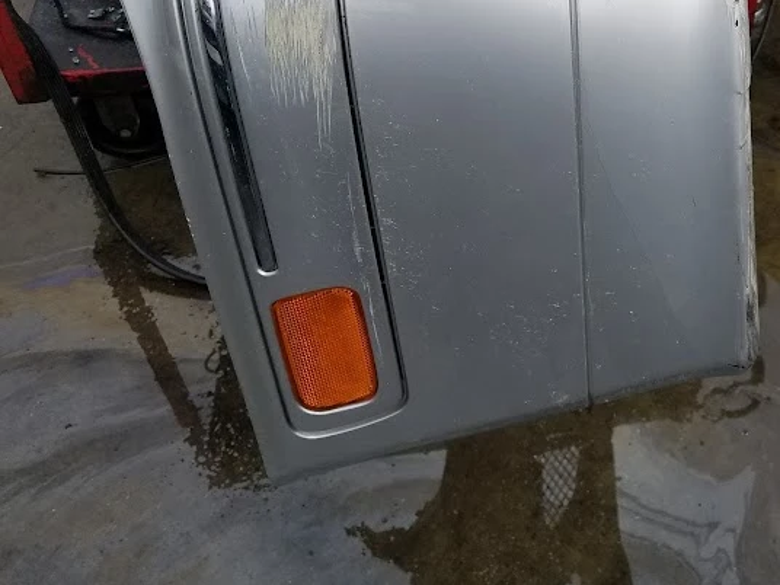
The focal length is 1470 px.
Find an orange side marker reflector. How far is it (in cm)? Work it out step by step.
Position in the image: (326, 348)
Opposite edges: (307, 291), (345, 406)
Apparent size = sqrt((345 - 307)^2 + (406 - 291)^2) = 121 px
Real size: about 10.0 cm
Depth = focal length * real size / apparent size = 1470 * 10.0 / 121 = 121.5 cm
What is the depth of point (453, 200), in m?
1.175
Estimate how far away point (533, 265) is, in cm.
119.8
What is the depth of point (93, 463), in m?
1.711
